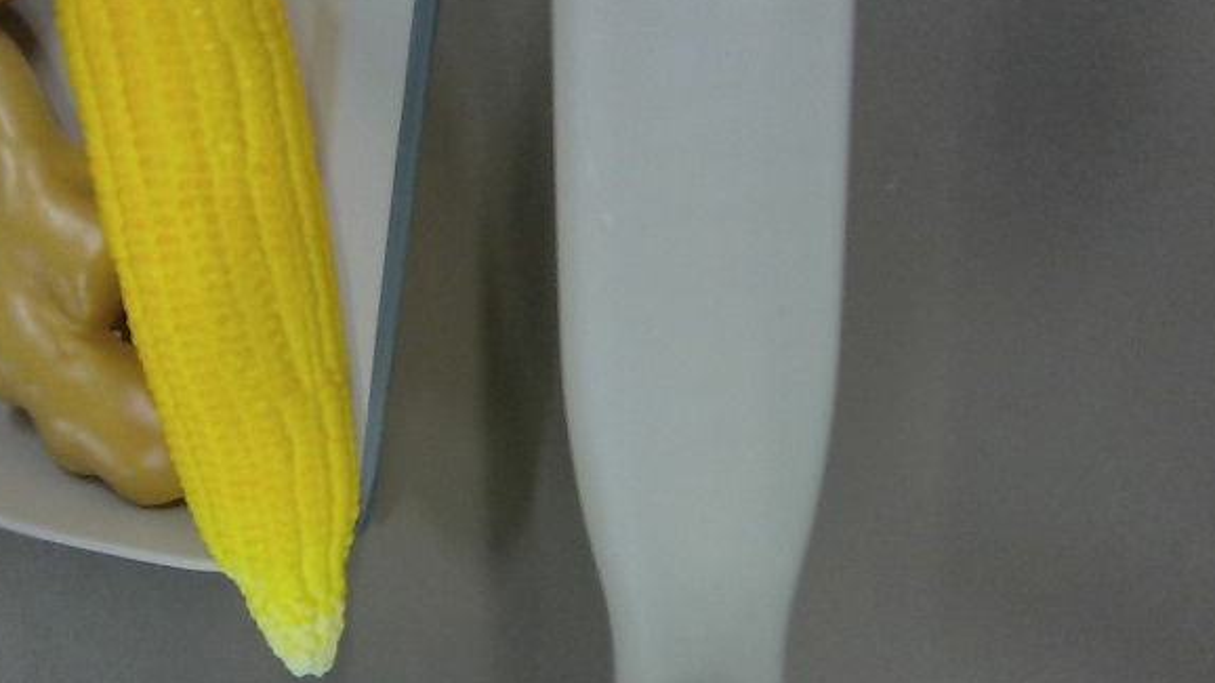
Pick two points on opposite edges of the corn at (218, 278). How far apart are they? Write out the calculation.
Actual size ≈ 4.7 cm
Edge pixels: (125, 299), (330, 254)
Apparent size = sqrt((330 - 125)^2 + (299 - 254)^2) = 210 px
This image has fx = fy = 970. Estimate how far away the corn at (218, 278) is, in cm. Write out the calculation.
Depth = focal length * actual size / apparent size = 970 * 4.7 / 210 = 21.7 cm
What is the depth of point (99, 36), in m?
0.213
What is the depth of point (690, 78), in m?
0.104
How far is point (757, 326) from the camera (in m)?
0.110
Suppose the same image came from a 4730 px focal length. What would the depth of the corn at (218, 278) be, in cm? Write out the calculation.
Depth = focal length * actual size / apparent size = 4730 * 4.7 / 210 = 105.9 cm
